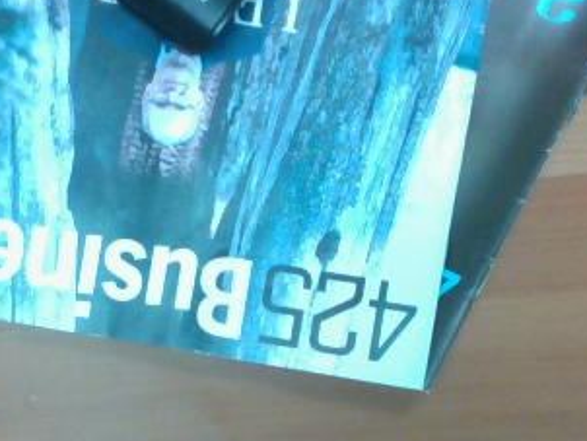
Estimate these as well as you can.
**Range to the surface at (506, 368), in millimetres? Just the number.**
443

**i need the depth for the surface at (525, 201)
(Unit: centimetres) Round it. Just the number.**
45

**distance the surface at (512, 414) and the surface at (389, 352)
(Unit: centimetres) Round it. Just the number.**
5

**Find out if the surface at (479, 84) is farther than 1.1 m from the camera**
no

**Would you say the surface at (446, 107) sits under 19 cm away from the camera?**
no

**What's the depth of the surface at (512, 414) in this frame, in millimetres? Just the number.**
442

